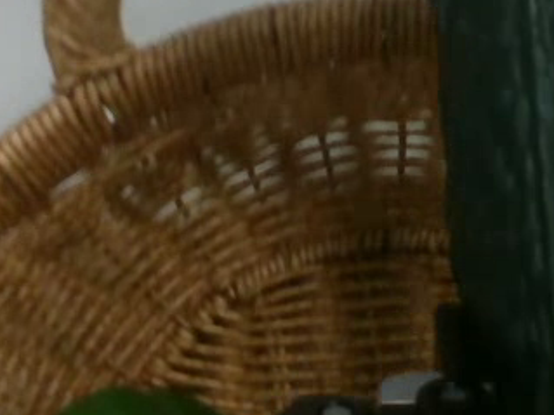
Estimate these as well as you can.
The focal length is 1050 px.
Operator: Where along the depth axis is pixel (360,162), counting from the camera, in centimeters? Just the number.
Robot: 27.7
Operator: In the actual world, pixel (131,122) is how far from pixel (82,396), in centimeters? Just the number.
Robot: 7.7
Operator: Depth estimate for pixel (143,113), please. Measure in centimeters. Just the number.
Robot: 26.6
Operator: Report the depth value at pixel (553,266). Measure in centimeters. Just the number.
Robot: 14.0
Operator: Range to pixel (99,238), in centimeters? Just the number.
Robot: 28.3
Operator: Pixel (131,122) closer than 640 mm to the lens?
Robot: yes
